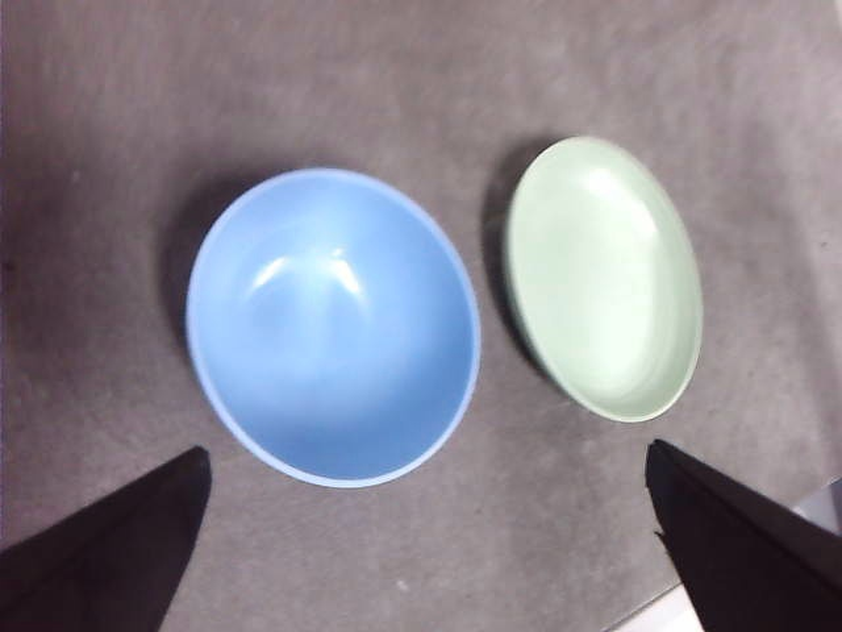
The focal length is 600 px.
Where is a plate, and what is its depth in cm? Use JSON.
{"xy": [604, 278], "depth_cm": 43.8}
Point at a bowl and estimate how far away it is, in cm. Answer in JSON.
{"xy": [333, 325], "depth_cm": 30.7}
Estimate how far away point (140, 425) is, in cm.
25.2
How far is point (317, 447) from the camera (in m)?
0.267
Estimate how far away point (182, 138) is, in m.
0.285
